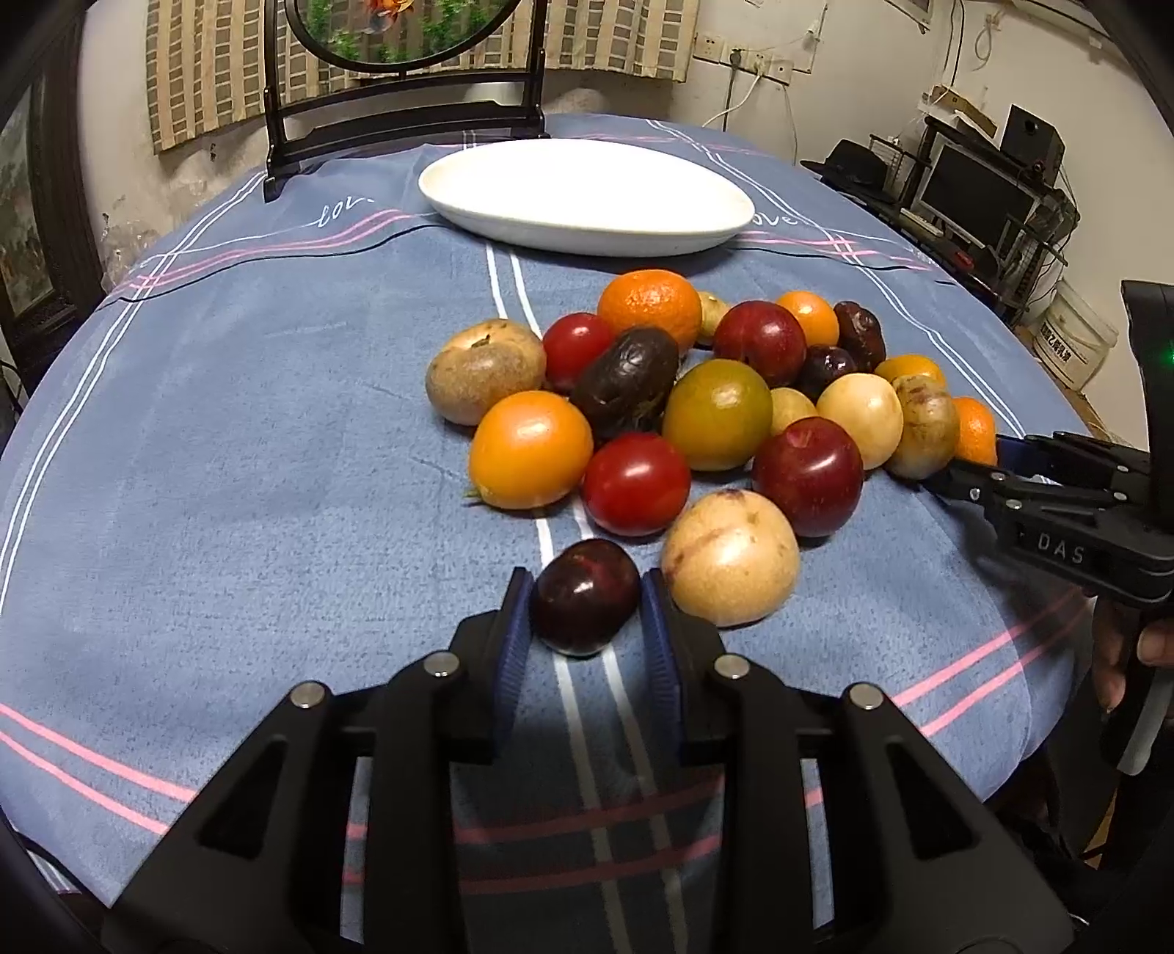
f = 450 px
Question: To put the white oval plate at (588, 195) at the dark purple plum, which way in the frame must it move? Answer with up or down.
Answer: down

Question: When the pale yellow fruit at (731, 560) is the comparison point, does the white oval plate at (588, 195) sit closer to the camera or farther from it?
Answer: farther

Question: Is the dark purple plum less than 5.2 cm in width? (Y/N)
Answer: Y

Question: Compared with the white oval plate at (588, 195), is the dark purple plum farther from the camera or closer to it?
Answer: closer

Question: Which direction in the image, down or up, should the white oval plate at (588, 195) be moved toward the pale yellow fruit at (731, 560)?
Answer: down

